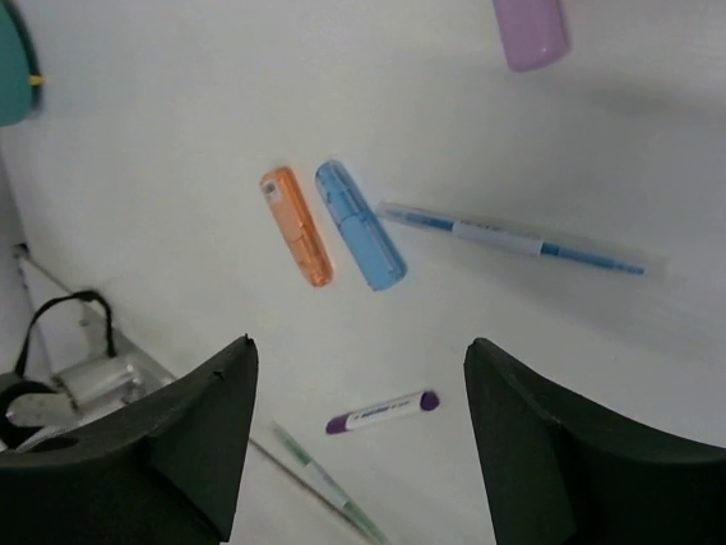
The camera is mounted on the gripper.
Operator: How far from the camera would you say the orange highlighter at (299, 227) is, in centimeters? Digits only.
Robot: 33.8
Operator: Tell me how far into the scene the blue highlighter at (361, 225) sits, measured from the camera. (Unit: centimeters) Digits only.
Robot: 30.1
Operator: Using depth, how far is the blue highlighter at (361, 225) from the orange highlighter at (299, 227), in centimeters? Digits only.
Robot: 5.6
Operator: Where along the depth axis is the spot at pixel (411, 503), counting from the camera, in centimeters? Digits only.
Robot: 38.4
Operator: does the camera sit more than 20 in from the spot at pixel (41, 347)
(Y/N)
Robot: Y
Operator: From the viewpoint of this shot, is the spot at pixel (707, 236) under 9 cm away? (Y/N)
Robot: N
